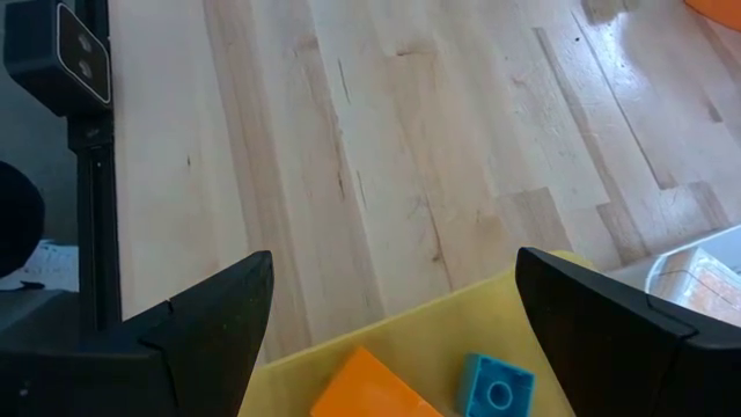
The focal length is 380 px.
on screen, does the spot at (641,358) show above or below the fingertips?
below
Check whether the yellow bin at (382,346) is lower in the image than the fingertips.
yes
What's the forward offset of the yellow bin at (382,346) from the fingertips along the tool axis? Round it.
approx. 8 cm
